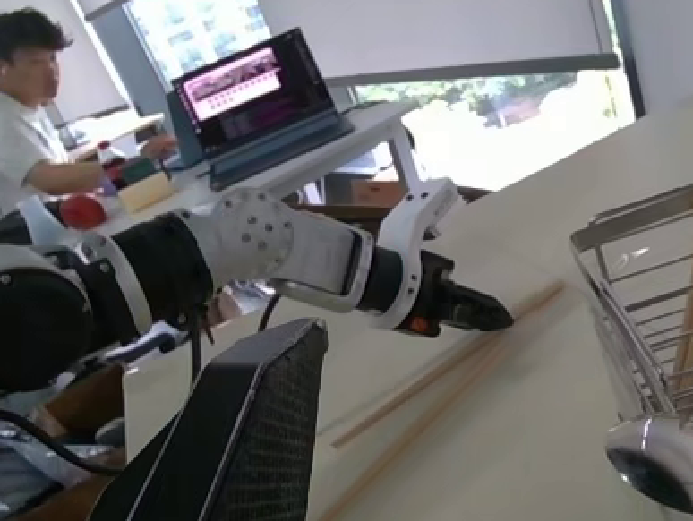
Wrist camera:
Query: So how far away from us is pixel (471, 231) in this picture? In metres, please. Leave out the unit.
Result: 0.758
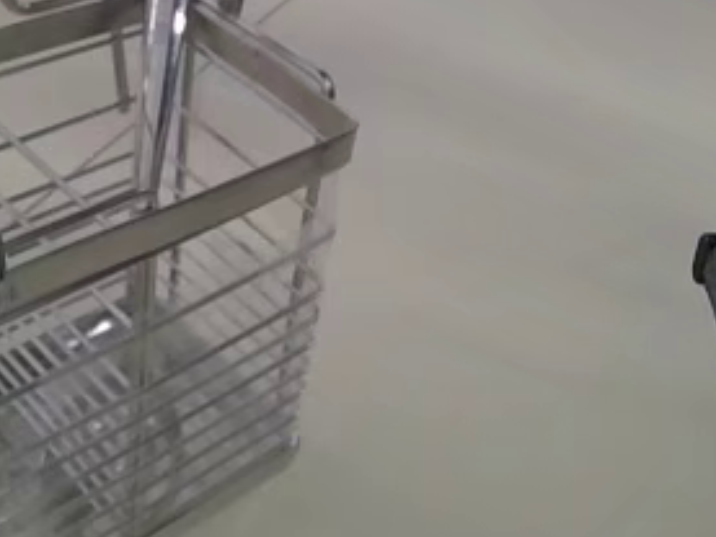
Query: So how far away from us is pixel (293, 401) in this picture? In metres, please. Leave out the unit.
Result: 0.312
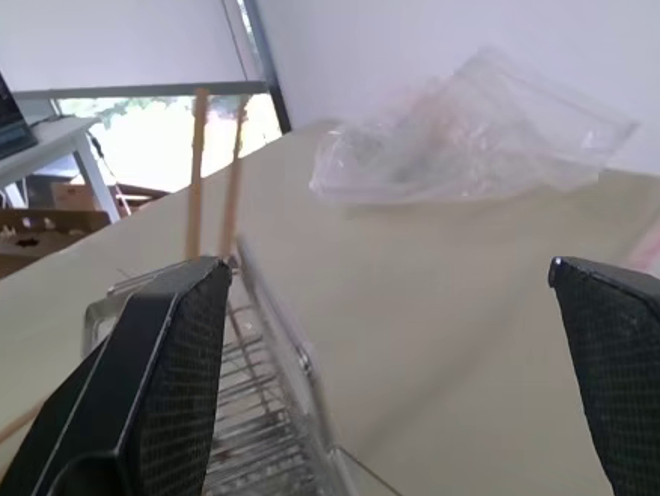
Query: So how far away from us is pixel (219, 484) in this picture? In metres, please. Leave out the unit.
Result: 0.337
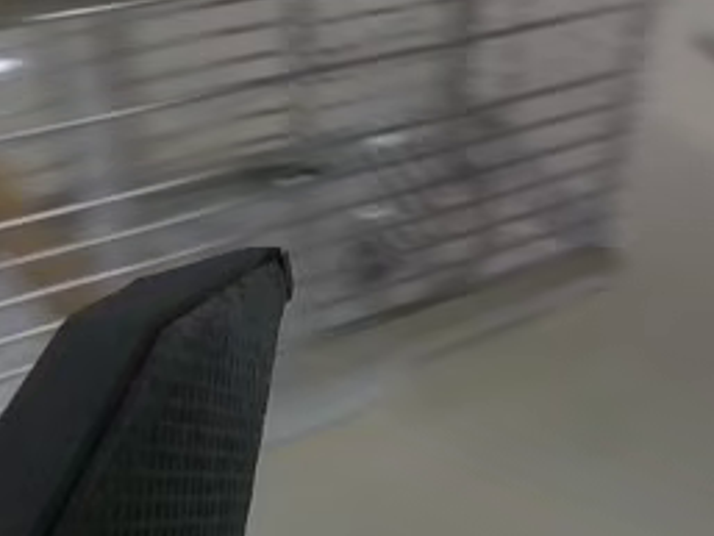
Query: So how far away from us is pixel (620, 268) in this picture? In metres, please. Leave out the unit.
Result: 0.345
